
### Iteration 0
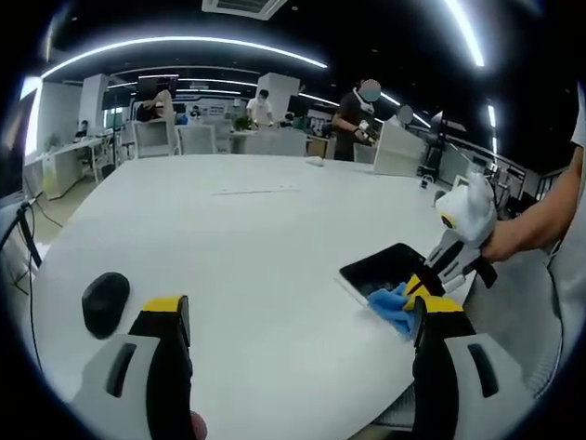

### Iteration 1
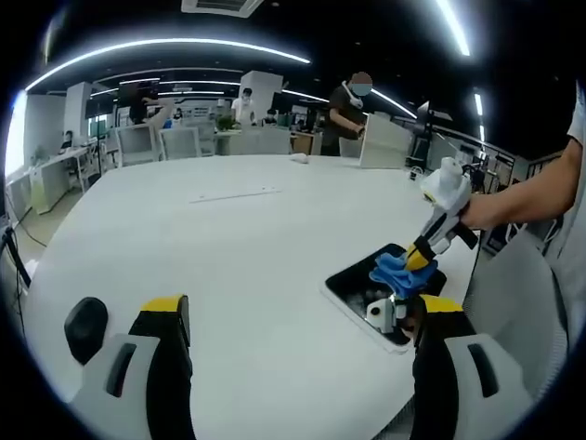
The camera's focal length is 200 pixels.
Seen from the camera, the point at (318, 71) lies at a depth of 3850 mm.
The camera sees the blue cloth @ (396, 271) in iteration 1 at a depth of 300 mm.
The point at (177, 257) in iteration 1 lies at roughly 301 mm from the camera.
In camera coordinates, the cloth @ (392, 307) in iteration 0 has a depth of 231 mm.
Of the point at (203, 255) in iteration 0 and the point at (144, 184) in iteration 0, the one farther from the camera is the point at (144, 184) in iteration 0.
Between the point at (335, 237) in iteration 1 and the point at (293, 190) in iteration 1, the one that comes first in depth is the point at (335, 237) in iteration 1.
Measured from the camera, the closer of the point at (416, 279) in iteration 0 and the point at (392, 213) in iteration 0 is the point at (416, 279) in iteration 0.
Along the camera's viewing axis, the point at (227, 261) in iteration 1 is 316 mm out.
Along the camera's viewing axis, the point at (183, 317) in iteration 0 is 80 mm out.
